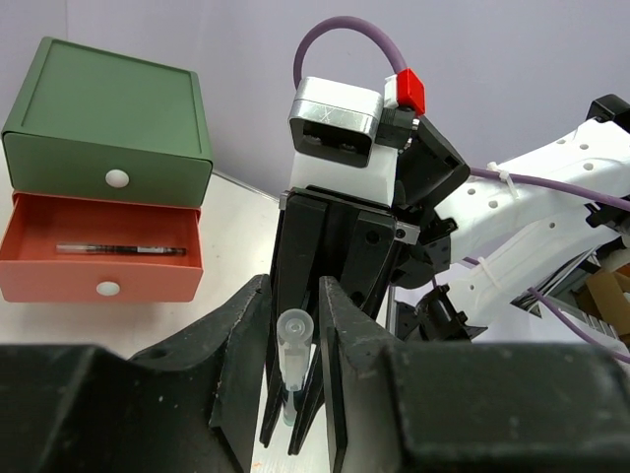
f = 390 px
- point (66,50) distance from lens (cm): 46
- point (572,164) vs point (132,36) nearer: point (572,164)
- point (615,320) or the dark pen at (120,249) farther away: point (615,320)
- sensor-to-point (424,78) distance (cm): 63
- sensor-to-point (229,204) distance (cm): 72
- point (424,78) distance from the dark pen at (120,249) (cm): 53
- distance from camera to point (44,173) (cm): 37
